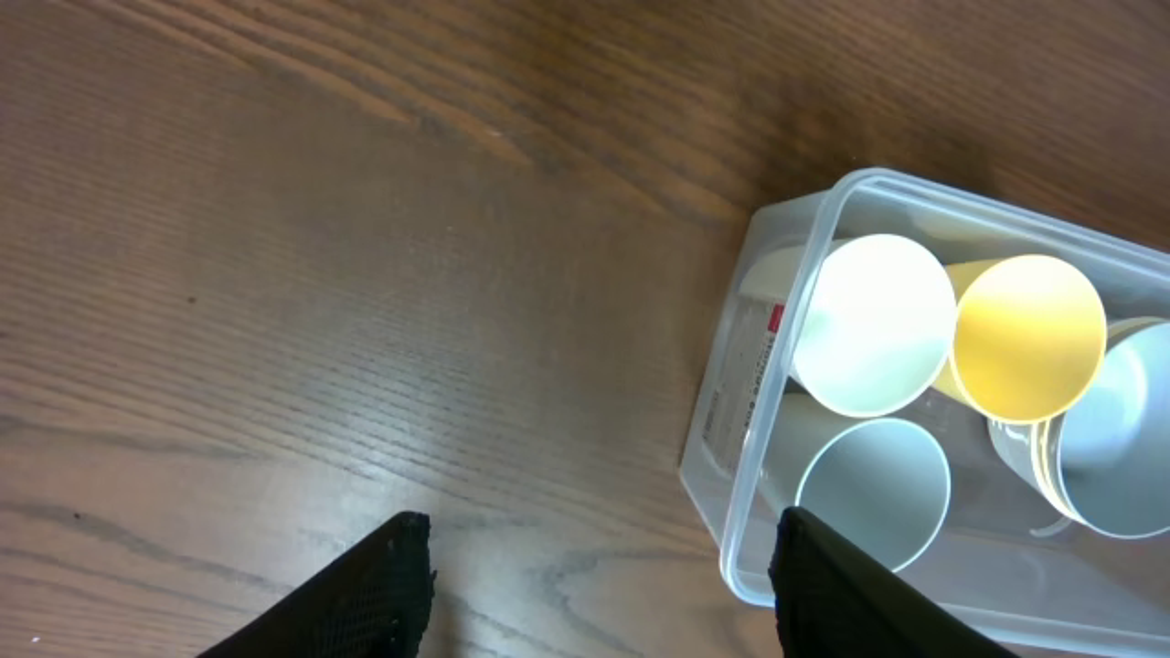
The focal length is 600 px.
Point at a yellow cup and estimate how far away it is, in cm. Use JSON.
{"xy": [1026, 357], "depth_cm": 27.5}
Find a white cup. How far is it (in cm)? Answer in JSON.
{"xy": [854, 468], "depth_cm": 29.4}
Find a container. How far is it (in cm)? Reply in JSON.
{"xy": [1050, 585], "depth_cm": 35.8}
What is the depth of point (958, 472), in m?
0.38
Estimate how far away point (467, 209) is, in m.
0.30
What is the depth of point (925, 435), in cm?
26.2
